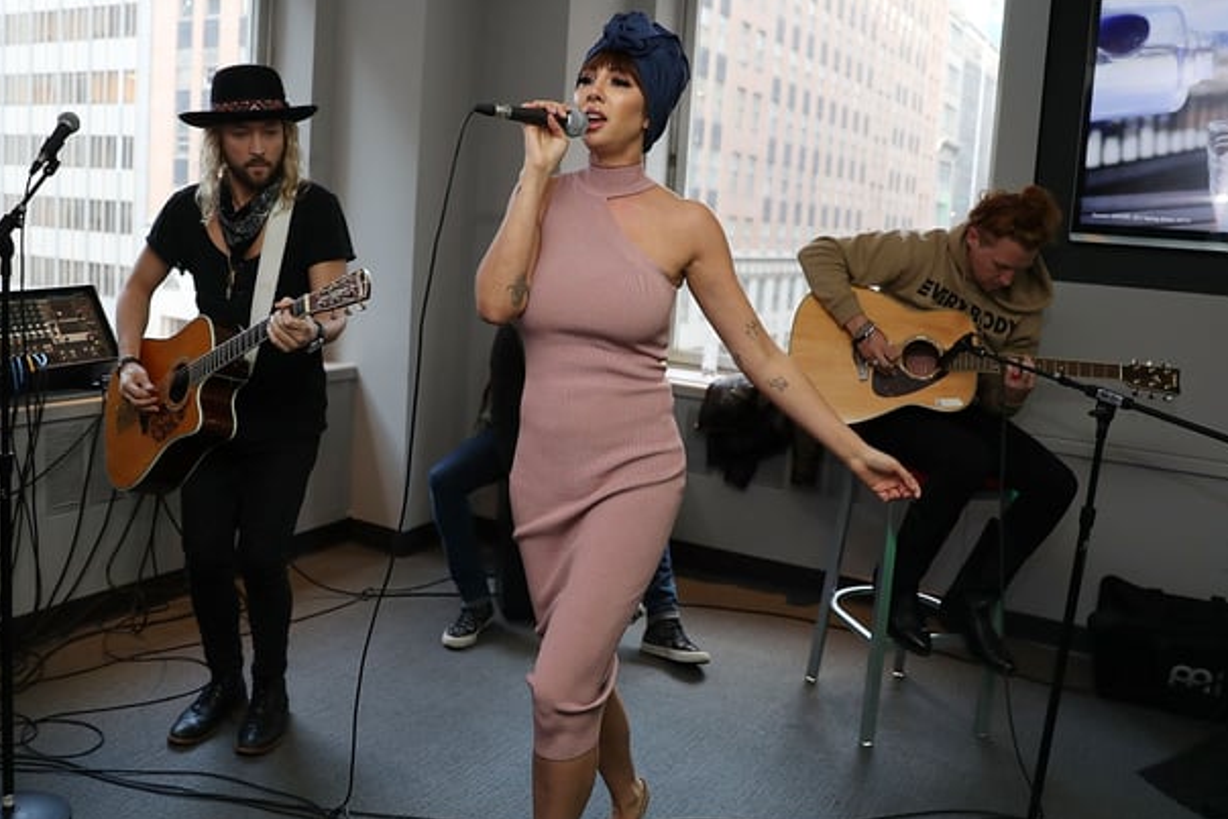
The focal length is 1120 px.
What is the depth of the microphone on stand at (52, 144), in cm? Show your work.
Endpoints: (68, 111), (31, 177)
Actual span ≈ 14.8 cm
Apparent span = √((68 - 31)² + (177 - 111)²) = 76 px
Distance = focal length · actual span / apparent span = 1120 · 14.8 / 76 = 218.1 cm
